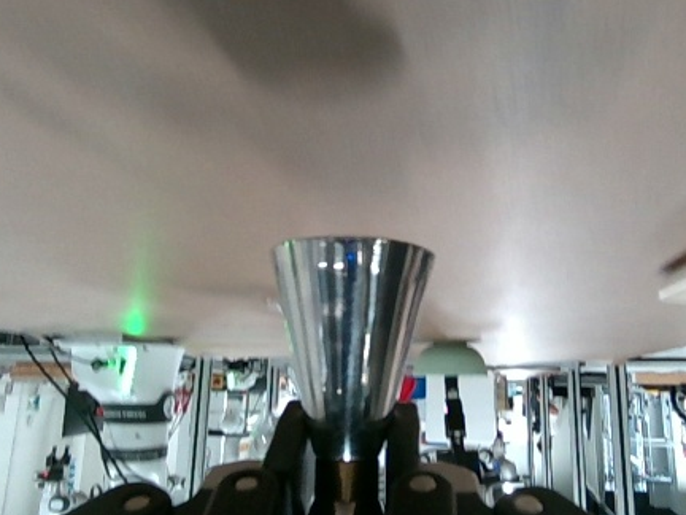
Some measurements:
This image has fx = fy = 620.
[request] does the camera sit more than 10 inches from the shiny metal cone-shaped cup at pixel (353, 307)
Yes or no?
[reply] No.
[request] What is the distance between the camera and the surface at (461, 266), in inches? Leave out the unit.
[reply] 15.0
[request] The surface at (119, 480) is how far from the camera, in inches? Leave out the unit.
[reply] 43.6
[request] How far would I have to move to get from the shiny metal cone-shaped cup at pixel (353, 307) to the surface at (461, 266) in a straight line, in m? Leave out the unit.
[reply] 0.250
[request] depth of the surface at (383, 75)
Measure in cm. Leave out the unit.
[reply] 14.7
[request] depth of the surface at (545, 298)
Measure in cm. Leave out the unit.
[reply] 50.4
